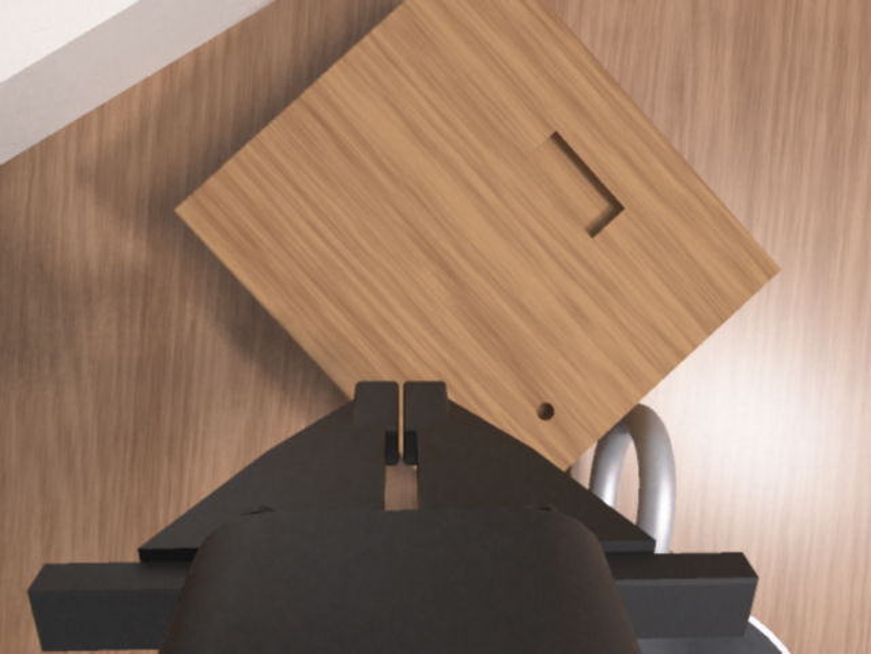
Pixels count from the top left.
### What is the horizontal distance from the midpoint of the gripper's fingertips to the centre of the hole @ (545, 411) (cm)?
approximately 4 centimetres

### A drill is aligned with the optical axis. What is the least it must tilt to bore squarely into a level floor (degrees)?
approximately 3 deg

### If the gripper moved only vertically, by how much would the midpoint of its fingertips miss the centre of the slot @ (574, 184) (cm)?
approximately 7 centimetres

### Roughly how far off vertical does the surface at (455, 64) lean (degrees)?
approximately 90 deg

